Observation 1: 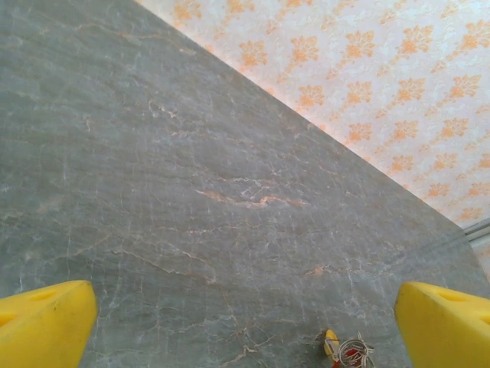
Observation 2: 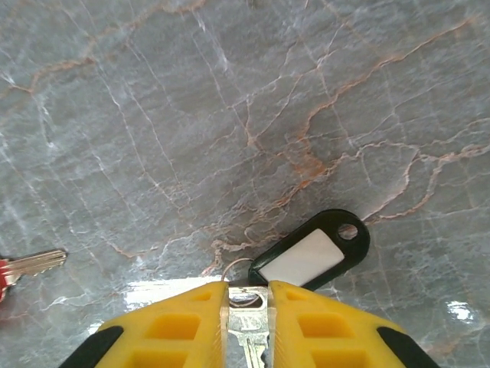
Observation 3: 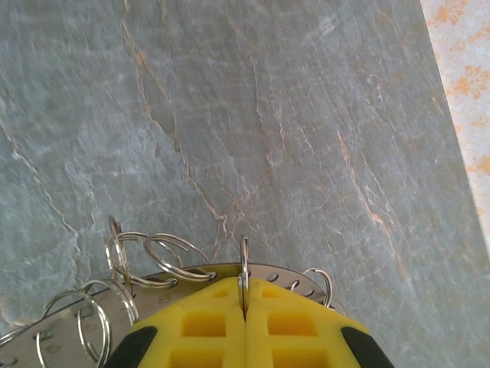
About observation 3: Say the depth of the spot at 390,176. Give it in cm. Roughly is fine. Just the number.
35
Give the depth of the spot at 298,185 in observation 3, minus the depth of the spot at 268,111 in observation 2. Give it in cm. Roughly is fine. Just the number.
15
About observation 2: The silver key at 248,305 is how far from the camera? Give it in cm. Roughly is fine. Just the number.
12
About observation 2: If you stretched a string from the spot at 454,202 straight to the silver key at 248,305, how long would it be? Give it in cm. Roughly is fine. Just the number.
8
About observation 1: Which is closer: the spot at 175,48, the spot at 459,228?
spot at 175,48
